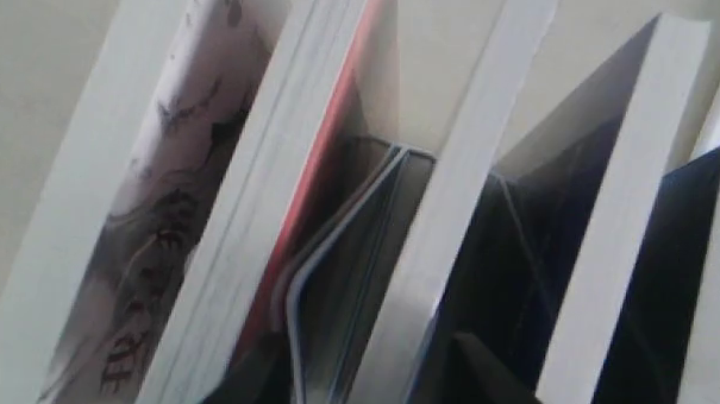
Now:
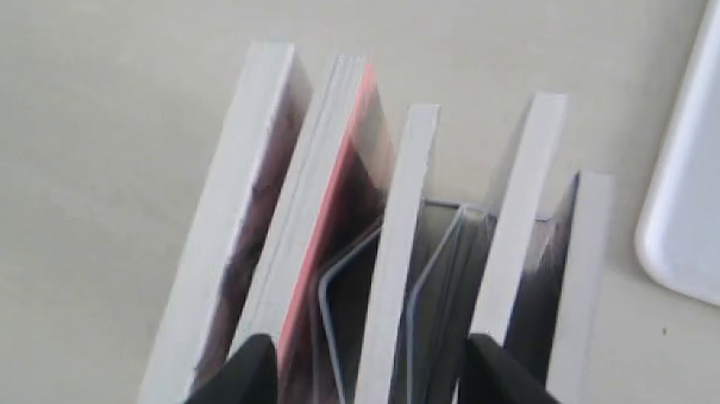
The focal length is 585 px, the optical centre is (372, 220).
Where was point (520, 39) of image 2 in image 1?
out of view
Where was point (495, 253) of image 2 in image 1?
[584, 265]
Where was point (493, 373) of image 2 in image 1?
on the gripper
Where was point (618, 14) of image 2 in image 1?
out of view
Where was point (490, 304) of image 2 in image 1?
[572, 346]
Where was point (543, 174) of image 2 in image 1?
[668, 144]
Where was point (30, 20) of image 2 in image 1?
out of view
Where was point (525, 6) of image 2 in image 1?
out of view
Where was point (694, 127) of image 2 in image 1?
out of view
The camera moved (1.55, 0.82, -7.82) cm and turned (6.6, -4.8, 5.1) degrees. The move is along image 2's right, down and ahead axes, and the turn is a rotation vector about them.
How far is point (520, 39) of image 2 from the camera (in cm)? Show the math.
In image 1: out of view, so can't triangulate
Depth ≈ 44.7 cm
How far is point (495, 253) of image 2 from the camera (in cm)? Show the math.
In image 1: (584, 265)
Lens distortion: small
With the camera's turn undone = (584, 265) rotated by (-6.6, 4.8, -5.1) degrees = (651, 314)
Shift in x = 651 − 495 = 156 px
Pixels from centre = 651 − 372 = 279 px
Depth = (focal length × move right − pixels from centre × move ahead) ÷ shift = (585 × 1.55 − 279 × (-7.82)) ÷ 156 = (906.75 − (-2181.78)) ÷ 156 = 3088.53 ÷ 156 = 19.8 cm
